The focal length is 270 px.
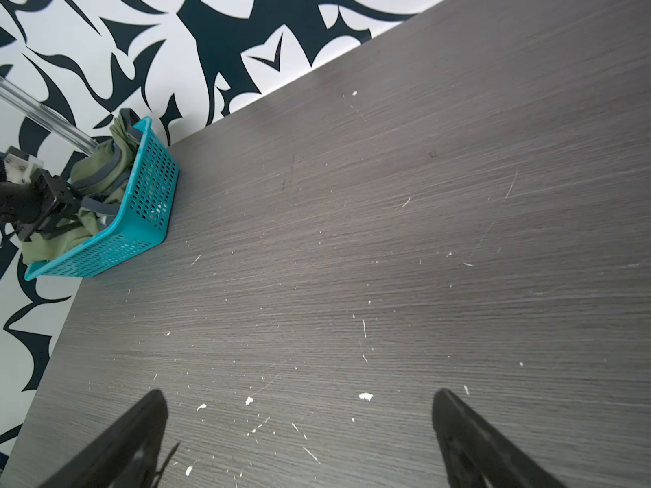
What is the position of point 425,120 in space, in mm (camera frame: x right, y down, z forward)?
(118, -140, 341)

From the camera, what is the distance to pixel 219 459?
290 millimetres

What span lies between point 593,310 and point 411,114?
0.844 ft

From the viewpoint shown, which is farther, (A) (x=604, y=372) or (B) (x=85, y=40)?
(B) (x=85, y=40)

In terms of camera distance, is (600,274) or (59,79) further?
(59,79)

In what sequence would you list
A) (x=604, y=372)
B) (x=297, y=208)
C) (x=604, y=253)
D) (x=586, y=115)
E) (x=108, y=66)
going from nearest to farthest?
(x=604, y=372) < (x=604, y=253) < (x=586, y=115) < (x=297, y=208) < (x=108, y=66)

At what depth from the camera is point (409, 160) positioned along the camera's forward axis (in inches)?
12.92

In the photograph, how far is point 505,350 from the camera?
0.221 meters

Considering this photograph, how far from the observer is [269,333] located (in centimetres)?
32.5

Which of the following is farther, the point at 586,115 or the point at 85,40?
the point at 85,40

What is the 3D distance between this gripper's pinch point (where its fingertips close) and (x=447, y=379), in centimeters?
18.1

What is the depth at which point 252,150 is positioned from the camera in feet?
1.636

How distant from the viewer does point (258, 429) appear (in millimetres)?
284

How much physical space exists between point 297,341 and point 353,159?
9.04 inches

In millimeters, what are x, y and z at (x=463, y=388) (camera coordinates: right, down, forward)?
(107, 106, 223)

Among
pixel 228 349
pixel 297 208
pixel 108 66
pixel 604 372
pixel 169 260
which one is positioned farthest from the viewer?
pixel 108 66

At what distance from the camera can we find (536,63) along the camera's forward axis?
30.4cm

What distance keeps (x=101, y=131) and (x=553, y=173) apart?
3.157 ft

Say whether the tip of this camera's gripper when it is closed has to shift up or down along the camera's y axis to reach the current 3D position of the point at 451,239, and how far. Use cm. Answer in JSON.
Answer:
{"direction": "up", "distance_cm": 5.5}

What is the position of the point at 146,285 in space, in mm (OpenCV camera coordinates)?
(-343, 75, 494)

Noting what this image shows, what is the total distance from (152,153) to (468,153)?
0.536 metres

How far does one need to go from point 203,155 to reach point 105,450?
1.995 feet

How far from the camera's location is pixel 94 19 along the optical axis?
0.480 metres

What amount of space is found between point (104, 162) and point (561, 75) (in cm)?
67.3

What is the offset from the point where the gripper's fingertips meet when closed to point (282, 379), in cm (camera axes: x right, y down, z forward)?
(-3.9, 8.7, 20.0)

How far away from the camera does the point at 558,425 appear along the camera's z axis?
0.193m

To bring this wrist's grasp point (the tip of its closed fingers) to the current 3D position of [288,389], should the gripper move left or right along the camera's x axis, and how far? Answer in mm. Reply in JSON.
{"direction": "left", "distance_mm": 31}
